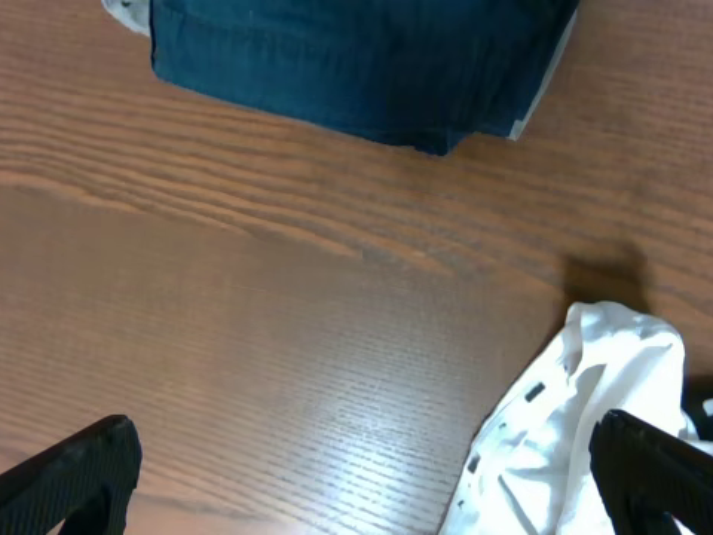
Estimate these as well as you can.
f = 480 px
### What is the depth value of point column 51, row 370? Measure in inches. Number only.
13.8

### What is the depth value of point column 675, row 342? Measure in inches. Number only.
8.8

### What is the depth value of point column 333, row 185? Measure in inches. Number only.
12.4

